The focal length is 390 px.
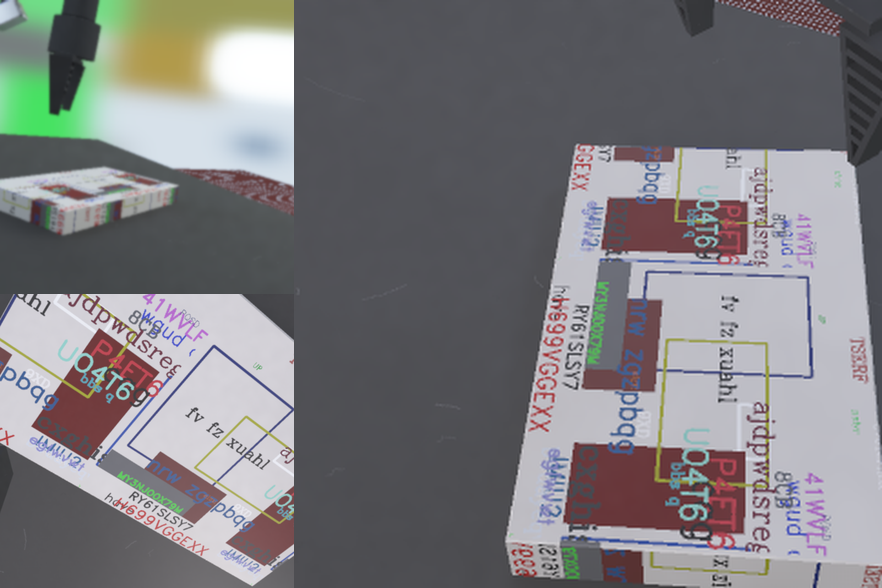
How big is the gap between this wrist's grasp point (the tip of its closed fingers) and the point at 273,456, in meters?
0.135

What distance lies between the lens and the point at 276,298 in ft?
0.720

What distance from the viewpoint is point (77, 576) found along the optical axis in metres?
0.337

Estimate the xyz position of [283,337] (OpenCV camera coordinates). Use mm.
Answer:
(71, -54, 203)

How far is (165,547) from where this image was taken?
1.049 feet

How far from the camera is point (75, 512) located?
30.0cm

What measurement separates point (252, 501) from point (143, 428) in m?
0.092

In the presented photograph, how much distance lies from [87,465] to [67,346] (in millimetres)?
76

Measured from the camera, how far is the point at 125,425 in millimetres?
229

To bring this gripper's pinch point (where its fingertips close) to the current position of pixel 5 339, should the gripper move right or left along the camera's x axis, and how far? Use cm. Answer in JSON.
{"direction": "left", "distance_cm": 8.4}

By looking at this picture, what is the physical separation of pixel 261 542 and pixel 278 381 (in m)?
0.123

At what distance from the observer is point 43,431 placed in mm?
231

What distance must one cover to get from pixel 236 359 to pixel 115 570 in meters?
0.213

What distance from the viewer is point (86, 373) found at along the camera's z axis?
212 mm

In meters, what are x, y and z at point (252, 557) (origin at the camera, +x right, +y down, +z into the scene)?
(0.077, 0.086, 0.286)

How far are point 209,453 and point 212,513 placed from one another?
0.049 meters

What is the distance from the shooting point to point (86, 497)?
0.960ft

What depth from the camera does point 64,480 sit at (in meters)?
0.284

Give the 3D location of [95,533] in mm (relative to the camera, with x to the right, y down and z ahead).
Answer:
(-41, 74, 311)

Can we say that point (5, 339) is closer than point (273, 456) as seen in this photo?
Yes

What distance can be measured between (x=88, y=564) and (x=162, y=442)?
0.154 metres
